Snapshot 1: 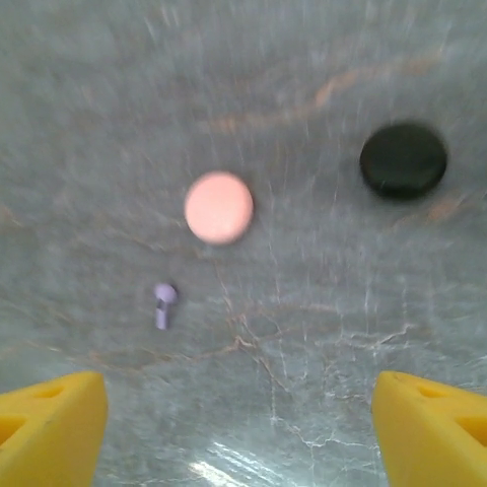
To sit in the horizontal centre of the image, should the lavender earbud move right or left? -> Right
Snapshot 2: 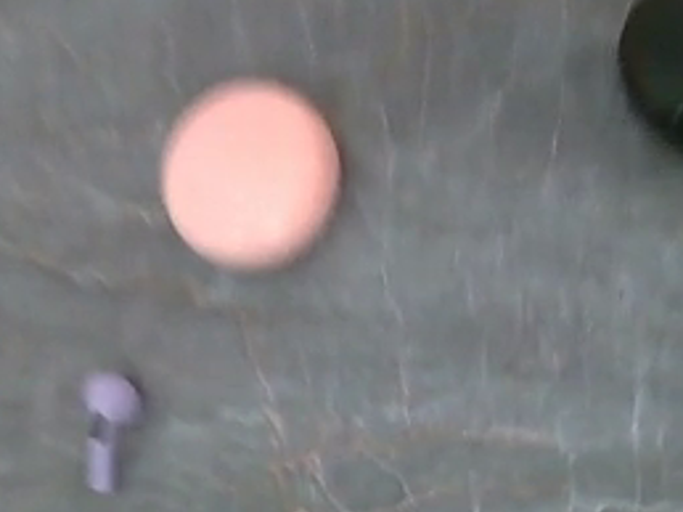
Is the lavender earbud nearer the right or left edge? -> Left
